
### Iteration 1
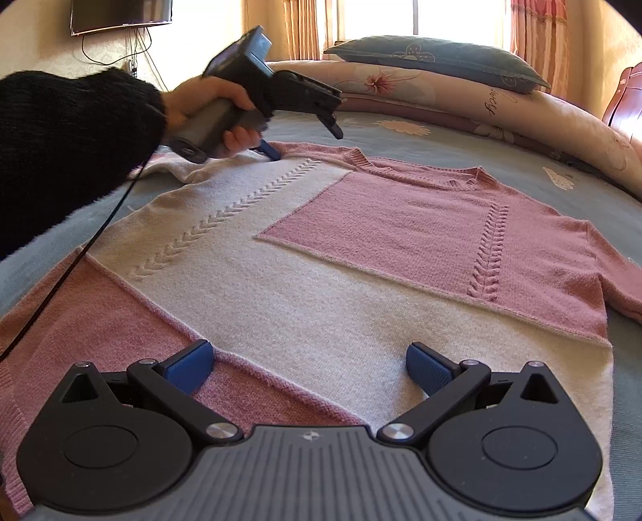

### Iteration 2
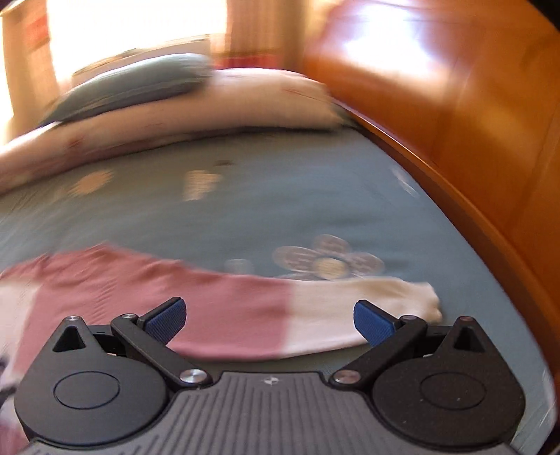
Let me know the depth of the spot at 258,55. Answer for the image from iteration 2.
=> Approximately 172.6 centimetres.
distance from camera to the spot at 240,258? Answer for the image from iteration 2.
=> Approximately 40.1 centimetres.
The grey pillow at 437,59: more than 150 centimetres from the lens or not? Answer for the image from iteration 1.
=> No.
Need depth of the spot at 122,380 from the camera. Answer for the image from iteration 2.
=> Approximately 4.9 centimetres.
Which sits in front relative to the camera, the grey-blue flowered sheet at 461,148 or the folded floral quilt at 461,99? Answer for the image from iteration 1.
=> The grey-blue flowered sheet.
